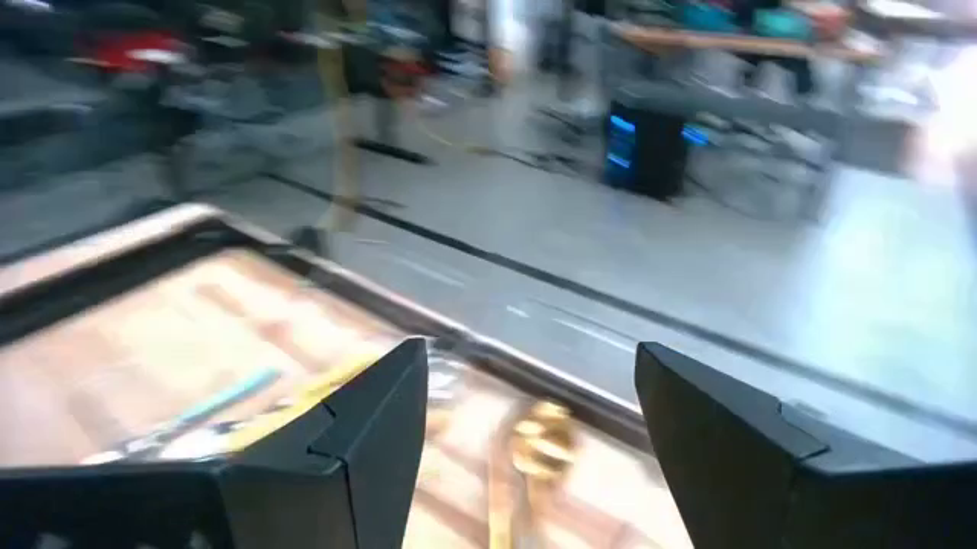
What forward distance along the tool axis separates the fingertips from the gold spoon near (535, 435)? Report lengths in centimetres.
22.8 cm more.
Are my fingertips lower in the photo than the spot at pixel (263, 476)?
No.
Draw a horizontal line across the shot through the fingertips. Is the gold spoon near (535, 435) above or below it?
In the shot, the gold spoon near (535, 435) is below the fingertips.
